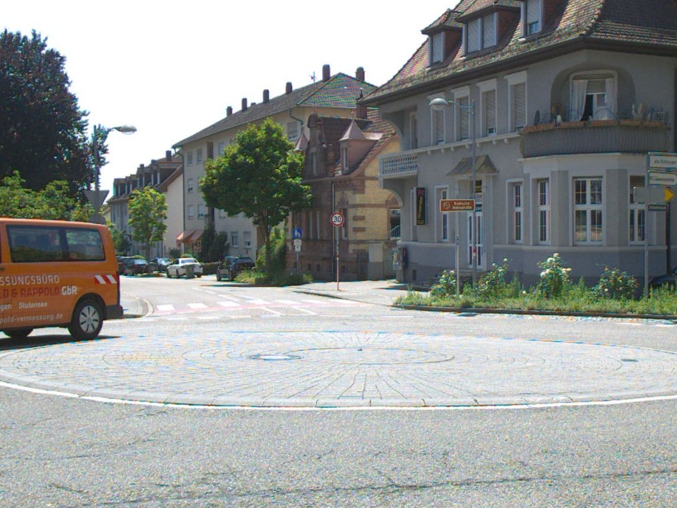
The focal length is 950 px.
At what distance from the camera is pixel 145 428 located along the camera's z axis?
777 cm

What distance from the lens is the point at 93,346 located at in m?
14.6

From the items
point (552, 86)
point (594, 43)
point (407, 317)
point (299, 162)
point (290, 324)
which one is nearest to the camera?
point (290, 324)

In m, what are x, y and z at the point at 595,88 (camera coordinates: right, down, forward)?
(9.01, -5.54, 33.10)

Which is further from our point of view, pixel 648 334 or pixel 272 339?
pixel 648 334

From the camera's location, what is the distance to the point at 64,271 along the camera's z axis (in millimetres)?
15968

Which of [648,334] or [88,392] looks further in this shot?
[648,334]

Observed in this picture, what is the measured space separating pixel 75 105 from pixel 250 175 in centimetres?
1106

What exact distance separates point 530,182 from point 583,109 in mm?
5810

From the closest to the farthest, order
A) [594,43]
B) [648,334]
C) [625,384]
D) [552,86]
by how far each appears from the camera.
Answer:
[625,384] → [648,334] → [594,43] → [552,86]

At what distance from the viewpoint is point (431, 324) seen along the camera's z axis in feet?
68.1

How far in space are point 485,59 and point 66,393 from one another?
2956 cm

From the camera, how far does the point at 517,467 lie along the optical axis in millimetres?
6386

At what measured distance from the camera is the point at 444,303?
1022 inches

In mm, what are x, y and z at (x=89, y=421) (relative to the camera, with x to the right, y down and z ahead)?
(-2054, 1319, 8024)

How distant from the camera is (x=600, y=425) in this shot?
7.68m

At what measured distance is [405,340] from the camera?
16.1m

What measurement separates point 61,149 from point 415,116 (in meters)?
23.3

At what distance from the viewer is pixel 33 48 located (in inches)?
2230

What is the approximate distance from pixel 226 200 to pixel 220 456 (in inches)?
1891

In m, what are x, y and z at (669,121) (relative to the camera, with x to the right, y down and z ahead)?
(11.18, -4.26, 31.72)

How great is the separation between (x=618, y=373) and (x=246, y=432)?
5597mm
